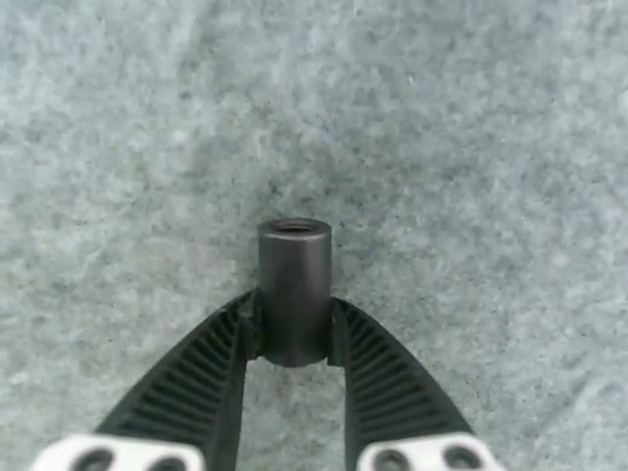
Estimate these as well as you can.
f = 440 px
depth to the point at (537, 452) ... 5.3 inches.
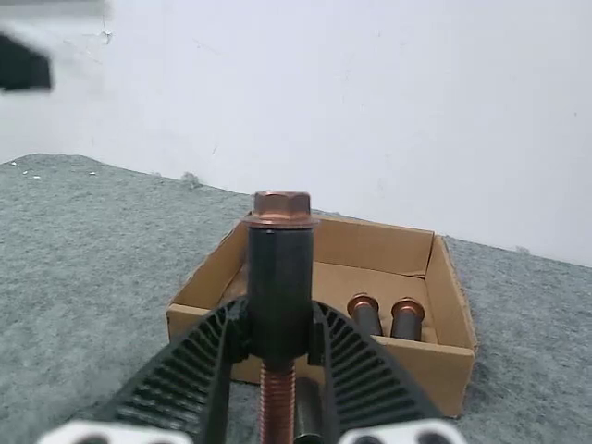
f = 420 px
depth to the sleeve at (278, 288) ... 4.4 inches.
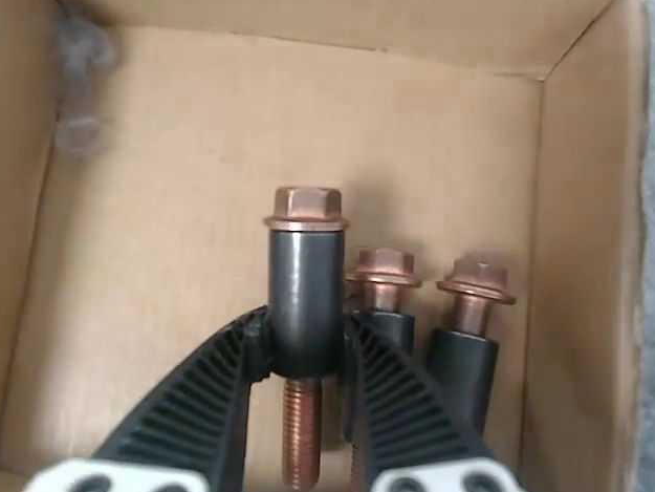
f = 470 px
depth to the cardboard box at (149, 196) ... 6.5 inches.
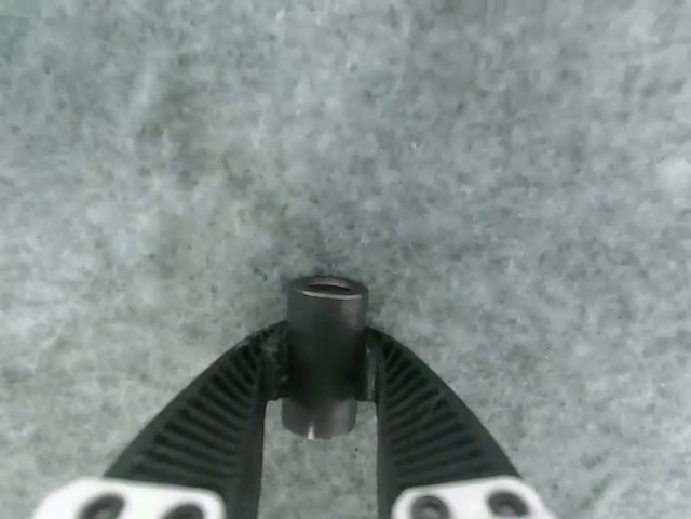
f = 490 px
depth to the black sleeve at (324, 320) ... 4.2 inches.
